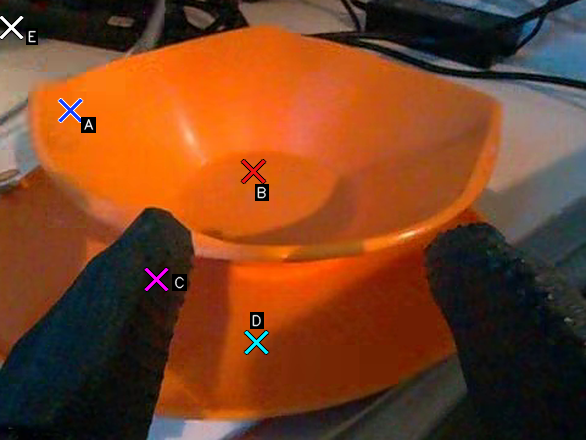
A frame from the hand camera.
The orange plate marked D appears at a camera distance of 17.8 cm.
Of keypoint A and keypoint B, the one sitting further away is keypoint B.
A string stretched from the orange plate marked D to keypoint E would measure 43.5 cm.
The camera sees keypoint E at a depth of 44.8 cm.
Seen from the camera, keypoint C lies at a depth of 8.0 cm.
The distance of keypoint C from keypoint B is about 18.4 cm.
